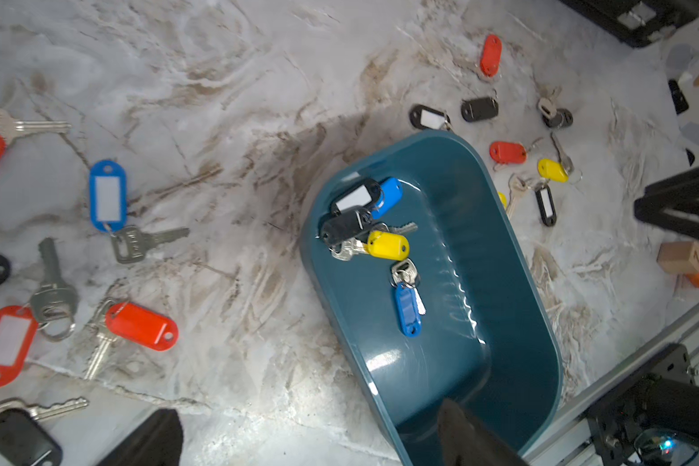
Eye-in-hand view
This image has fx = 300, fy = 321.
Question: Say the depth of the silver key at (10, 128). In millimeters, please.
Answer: About 200 mm

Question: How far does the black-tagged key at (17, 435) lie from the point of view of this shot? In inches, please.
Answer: About 7.4 in

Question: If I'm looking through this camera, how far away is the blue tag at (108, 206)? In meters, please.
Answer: About 0.211 m

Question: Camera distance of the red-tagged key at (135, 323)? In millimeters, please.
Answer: About 210 mm

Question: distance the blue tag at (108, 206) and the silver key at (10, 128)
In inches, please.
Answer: About 3.0 in

